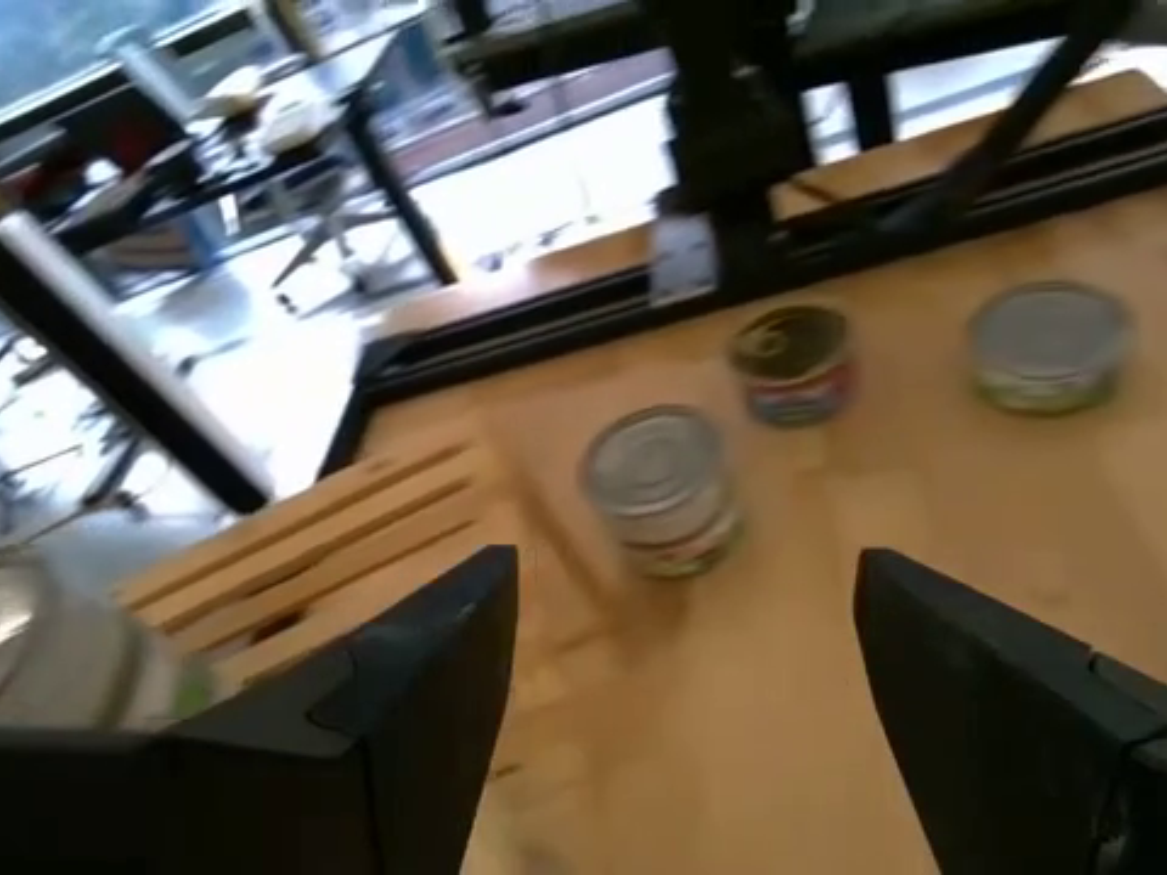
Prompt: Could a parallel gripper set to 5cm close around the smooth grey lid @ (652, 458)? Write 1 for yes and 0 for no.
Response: 0

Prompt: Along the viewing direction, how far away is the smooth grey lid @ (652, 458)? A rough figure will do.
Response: Roughly 45cm from the viewpoint.

